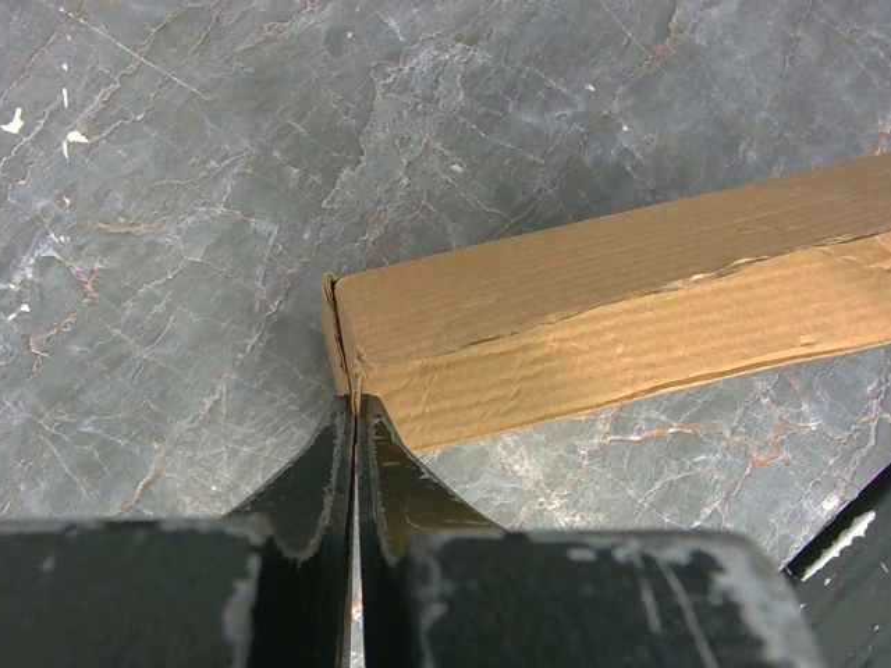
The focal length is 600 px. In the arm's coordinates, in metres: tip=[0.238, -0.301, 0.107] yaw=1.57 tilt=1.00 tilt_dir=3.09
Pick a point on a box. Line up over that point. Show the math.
Box: pixel (836, 272)
Spot straight below the gripper: (340, 409)
Gap right in the picture ≈ 0.141 m
Gap up in the picture ≈ 0.039 m
Picture right, in the arm's axes = (cos(yaw), sin(yaw)) = (cos(1.57), sin(1.57)) = (0.001, 1.000)
Picture up, in the arm's axes = (-sin(yaw), cos(yaw)) = (-1.000, 0.001)
Move = gap right × picture right + gap up × picture up = 0.141 × (0.001, 1.000) + 0.039 × (-1.000, 0.001) = (-0.039, 0.141) m
New position = tip + move = (0.238, -0.301) + (-0.039, 0.141) = (0.199, -0.160) m
Distance to move = √((-0.039)² + 0.141²) = 0.146 m
Already lined up (within 0.02 m)? 0.146 ≥ 0.02, so no
